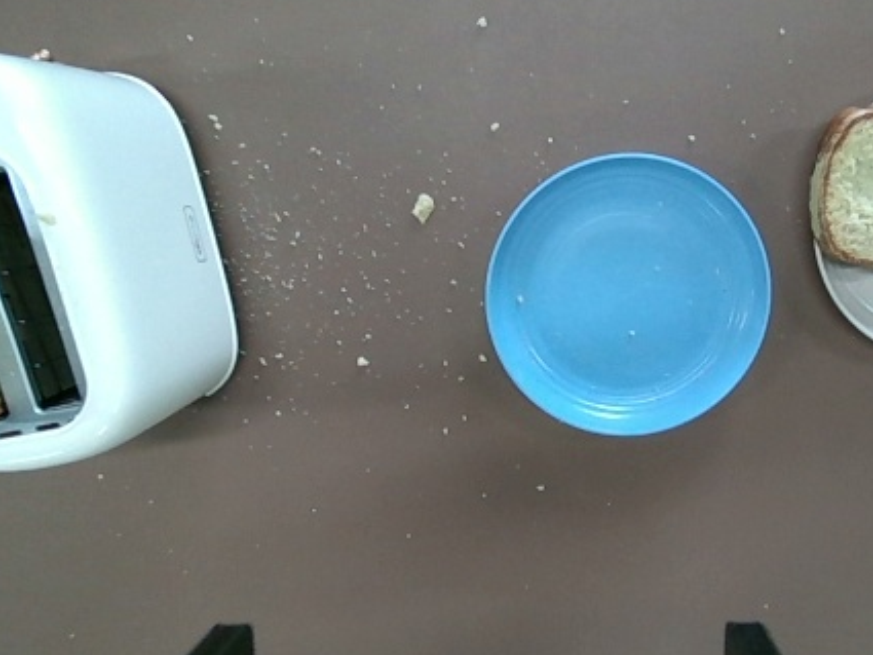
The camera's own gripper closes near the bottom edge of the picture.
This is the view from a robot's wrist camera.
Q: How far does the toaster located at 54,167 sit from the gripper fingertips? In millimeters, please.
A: 370
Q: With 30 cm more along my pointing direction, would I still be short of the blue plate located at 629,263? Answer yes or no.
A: yes
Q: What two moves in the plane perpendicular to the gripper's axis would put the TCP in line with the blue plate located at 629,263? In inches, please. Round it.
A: 3 right and 3 up
